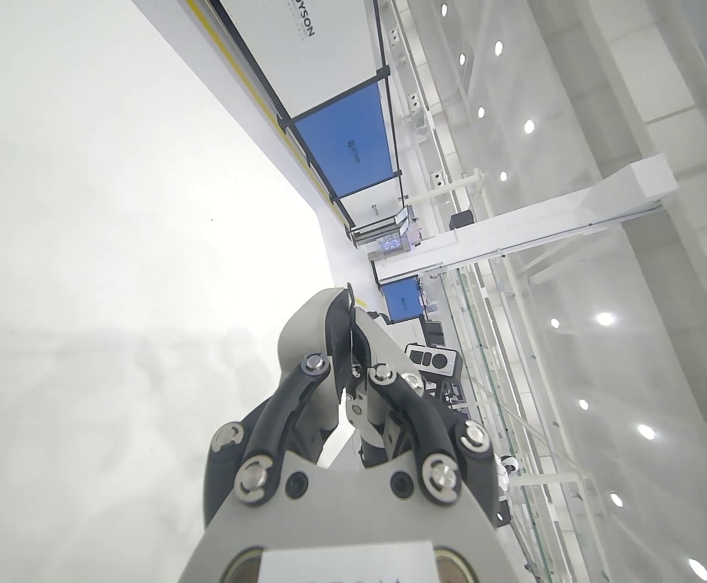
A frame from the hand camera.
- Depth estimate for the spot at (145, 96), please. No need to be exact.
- ~24 cm
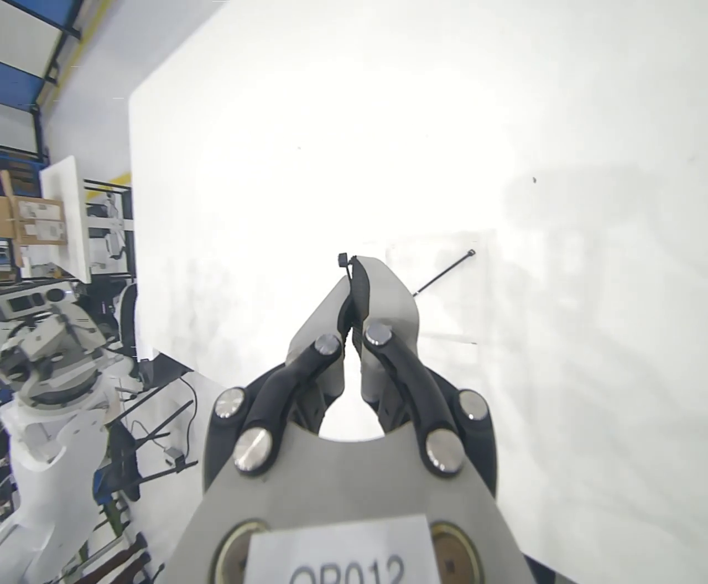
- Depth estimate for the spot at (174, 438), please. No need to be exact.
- ~227 cm
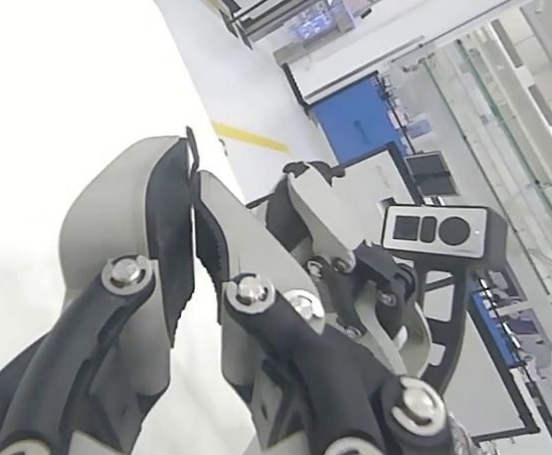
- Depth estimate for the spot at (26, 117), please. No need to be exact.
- ~30 cm
